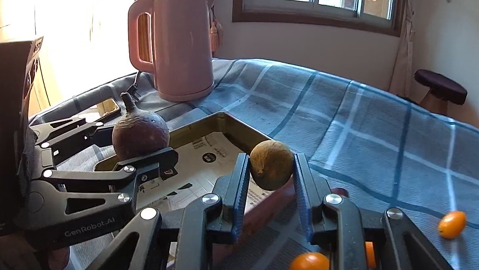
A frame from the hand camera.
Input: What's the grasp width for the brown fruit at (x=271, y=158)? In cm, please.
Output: 2.3
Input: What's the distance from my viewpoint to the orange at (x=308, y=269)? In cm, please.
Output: 11.9
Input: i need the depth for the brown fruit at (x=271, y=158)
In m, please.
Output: 0.107
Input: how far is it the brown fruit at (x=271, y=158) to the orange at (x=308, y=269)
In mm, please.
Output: 102
